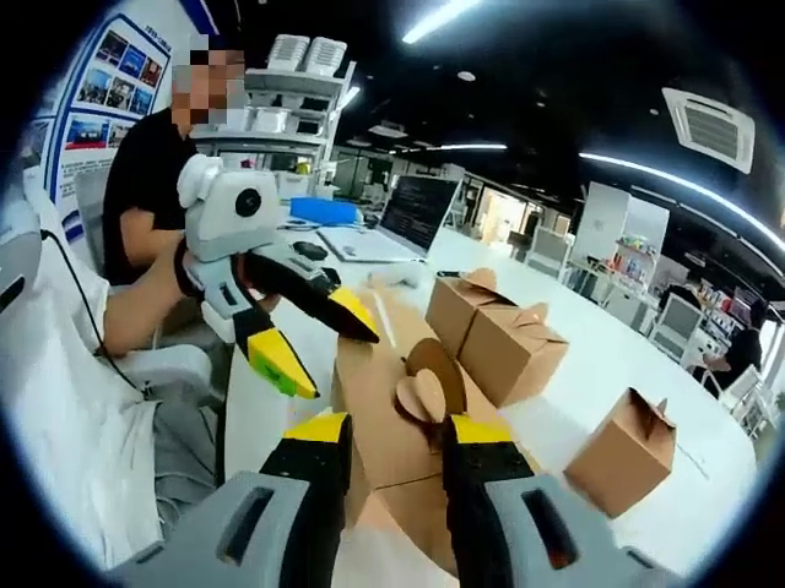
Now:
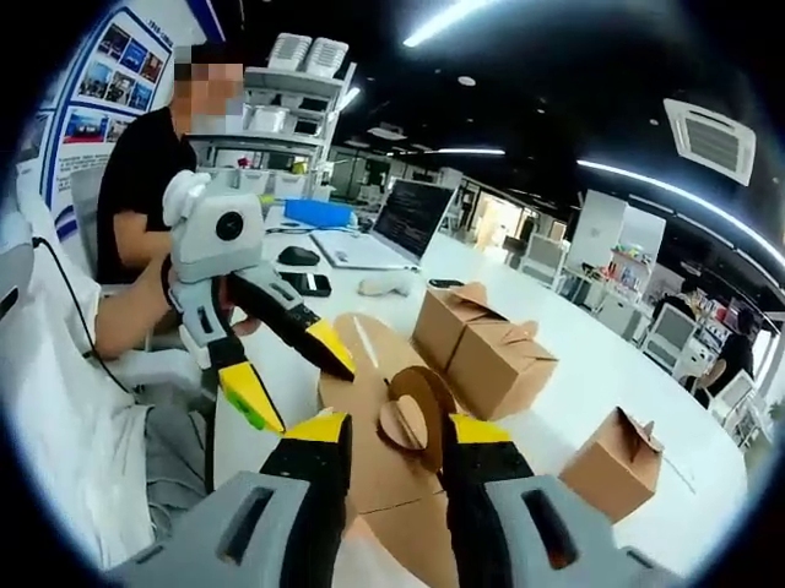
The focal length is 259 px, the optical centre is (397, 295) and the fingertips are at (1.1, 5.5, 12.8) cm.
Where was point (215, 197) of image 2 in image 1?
[232, 175]
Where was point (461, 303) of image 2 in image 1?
[471, 288]
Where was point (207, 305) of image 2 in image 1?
[229, 281]
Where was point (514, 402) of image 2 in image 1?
[526, 385]
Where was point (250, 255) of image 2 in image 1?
[268, 232]
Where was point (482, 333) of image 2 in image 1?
[493, 317]
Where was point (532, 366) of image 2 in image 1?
[544, 348]
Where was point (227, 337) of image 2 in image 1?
[252, 308]
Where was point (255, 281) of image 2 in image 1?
[273, 257]
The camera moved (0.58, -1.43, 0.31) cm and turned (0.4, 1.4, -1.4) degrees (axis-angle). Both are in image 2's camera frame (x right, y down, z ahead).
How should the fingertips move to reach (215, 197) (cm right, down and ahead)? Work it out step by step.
Match in image 1: (232, 175)
Lens distortion: too large to triangulate
Depth ≈ 13.4 cm
Right of the camera ≈ -12.3 cm
Down from the camera ≈ -6.6 cm
From the fingertips = (right, down, depth) − fingertips = (-12.3, -6.6, 13.4) − (1.1, 5.5, 12.8) = (-13.4, -12.1, 0.6) cm
Between the fingers? no
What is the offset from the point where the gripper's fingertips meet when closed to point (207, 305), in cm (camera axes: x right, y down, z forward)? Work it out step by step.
Match in image 1: (229, 281)
Lens distortion: too large to triangulate
Depth ≈ 14.4 cm
Right of the camera ≈ -13.1 cm
Down from the camera ≈ 0.7 cm
From the fingertips = (right, down, depth) − fingertips = (-13.1, 0.7, 14.4) − (1.1, 5.5, 12.8) = (-14.2, -4.8, 1.6) cm
Between the fingers? no
